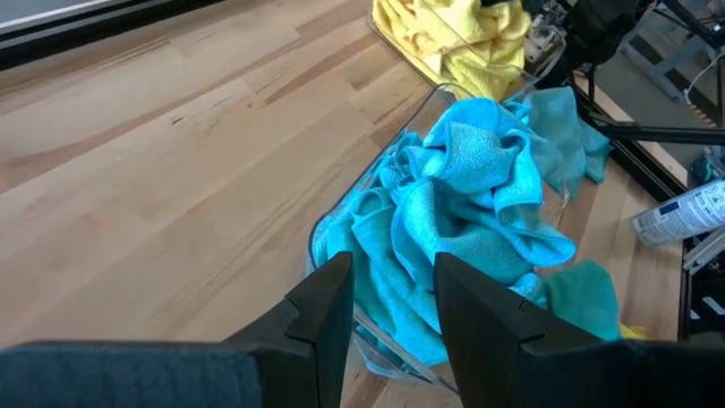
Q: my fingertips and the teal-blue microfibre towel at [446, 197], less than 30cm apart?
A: yes
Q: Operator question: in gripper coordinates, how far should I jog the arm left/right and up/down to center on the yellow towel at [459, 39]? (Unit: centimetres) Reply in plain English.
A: The alignment correction needed for the yellow towel at [459, 39] in the gripper's frame is 10.4cm right and 9.7cm up.
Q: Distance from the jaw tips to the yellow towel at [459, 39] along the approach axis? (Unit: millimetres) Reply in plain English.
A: Moving straight along its axis, the tool tip reaches the level of the yellow towel at [459, 39] after 396mm.
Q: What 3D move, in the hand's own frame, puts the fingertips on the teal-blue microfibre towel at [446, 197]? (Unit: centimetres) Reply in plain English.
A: The TCP reaches the teal-blue microfibre towel at [446, 197] after a tool-frame translation of 5.4cm right, 3.7cm down and 18.0cm forward.
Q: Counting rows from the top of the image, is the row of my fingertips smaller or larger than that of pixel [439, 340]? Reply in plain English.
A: The row number is smaller for the fingertips.
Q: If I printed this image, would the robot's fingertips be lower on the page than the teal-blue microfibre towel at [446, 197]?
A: Yes.
